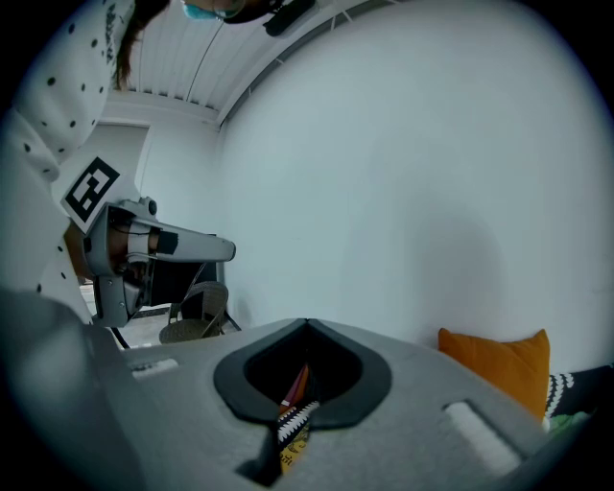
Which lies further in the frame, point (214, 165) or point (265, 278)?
point (214, 165)

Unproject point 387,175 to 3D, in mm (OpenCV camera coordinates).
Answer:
(251, -224, 404)

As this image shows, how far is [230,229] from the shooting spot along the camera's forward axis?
1.19 m

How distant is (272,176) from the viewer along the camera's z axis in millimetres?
794

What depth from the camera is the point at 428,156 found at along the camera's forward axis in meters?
0.31

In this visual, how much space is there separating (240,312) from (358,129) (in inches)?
56.58

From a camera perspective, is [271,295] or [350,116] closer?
[350,116]

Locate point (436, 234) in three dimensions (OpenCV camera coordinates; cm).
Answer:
(35.1, -2.9, 31.9)

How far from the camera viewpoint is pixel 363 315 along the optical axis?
1.492ft

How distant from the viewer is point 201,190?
1.52 m

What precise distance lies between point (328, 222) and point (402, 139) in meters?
0.40

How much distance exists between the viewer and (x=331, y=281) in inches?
21.41

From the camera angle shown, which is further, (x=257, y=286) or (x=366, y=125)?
(x=257, y=286)

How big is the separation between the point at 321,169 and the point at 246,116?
136.4 cm

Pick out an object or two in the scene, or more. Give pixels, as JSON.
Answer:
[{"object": "yellow book", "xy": [293, 435]}]

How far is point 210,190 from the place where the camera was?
159.9 centimetres

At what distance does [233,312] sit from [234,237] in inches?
28.05

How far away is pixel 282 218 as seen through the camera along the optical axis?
73.4 centimetres
